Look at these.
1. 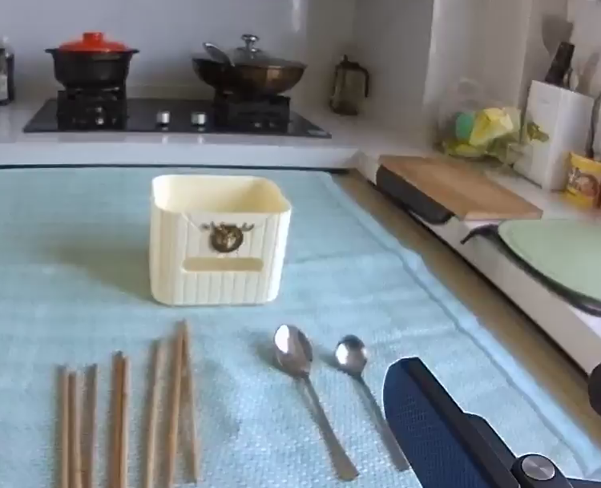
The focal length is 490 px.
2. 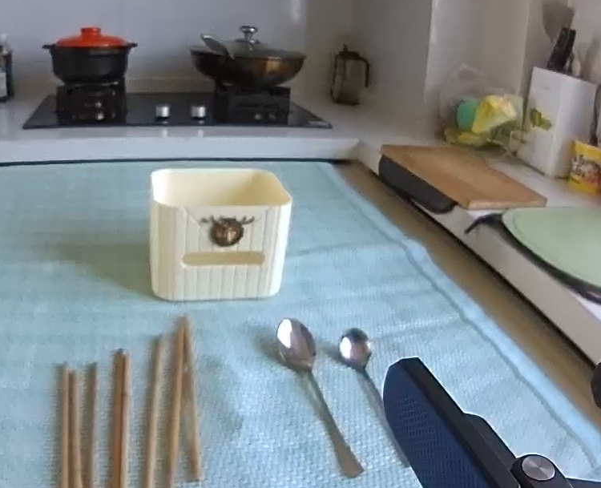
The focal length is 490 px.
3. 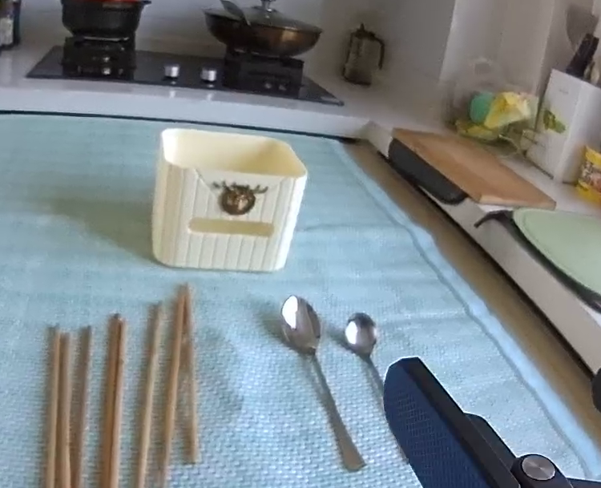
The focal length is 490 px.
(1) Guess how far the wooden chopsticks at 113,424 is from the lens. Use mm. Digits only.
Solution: 342
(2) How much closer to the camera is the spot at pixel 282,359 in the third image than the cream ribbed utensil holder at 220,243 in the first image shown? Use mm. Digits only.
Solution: 93
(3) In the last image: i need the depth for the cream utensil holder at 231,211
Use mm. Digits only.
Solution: 530
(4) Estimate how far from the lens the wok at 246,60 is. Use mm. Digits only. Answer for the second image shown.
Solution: 1156
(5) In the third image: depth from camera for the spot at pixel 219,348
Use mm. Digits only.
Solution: 451
